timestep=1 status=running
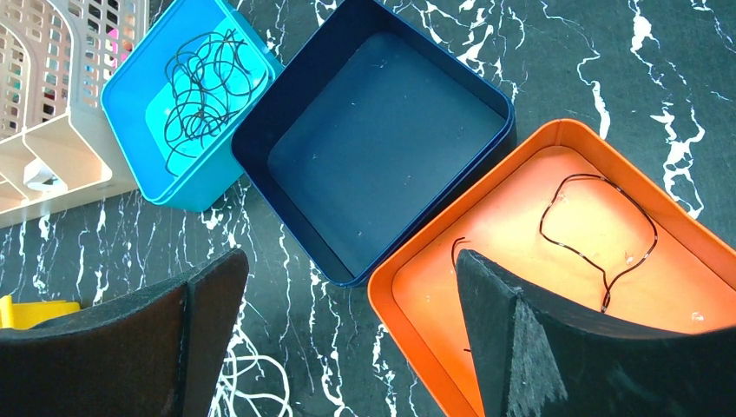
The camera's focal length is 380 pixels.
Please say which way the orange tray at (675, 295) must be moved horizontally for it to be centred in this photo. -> left
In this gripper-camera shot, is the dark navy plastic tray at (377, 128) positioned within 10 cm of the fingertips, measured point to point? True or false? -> false
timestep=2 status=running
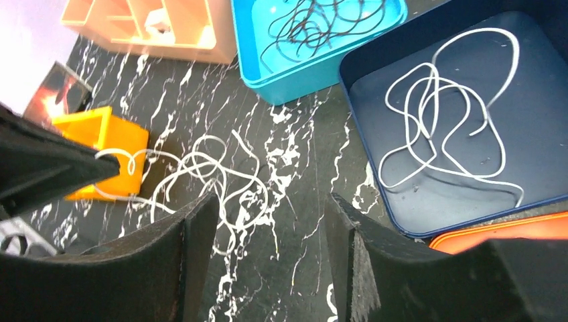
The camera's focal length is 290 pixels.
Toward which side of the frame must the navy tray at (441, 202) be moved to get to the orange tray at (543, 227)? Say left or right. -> right
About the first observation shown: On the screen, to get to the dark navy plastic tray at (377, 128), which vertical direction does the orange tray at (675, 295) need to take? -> up
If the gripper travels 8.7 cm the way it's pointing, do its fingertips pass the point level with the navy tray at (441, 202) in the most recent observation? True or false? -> true
